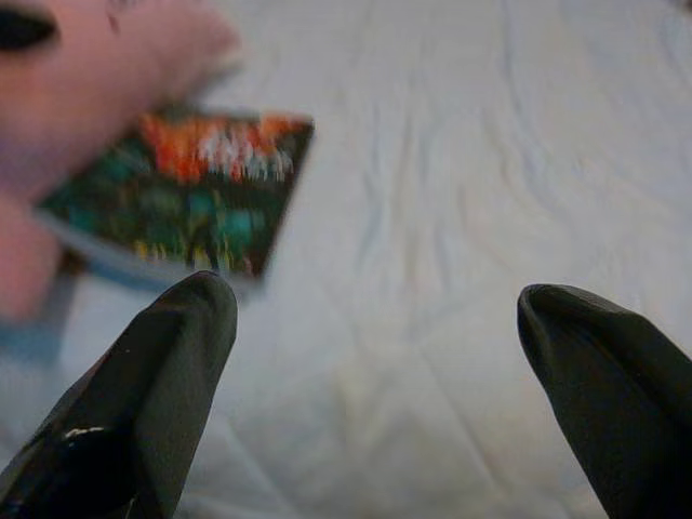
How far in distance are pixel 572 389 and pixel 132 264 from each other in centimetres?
26.2

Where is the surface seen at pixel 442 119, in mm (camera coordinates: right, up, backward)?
(89, 127, -402)

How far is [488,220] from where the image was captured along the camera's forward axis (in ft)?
1.007

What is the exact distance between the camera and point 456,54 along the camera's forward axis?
1.680 ft

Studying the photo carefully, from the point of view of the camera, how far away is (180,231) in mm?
286

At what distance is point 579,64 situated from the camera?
1.617 feet

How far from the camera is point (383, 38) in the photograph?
545mm

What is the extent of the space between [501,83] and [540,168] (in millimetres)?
156

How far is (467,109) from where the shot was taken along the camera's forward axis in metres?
0.416

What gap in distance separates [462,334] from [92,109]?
283mm

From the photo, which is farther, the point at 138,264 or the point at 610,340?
the point at 138,264

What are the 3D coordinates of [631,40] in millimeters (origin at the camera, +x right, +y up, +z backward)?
(351, 266, -533)

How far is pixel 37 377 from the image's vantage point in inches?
10.05

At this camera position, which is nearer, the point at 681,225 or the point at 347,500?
the point at 347,500

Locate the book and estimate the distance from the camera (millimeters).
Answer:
(184, 199), 306 millimeters

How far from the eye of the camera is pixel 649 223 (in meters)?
0.306

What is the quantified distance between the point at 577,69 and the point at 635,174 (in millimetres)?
201

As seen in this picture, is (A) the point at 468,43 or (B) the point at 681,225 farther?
(A) the point at 468,43
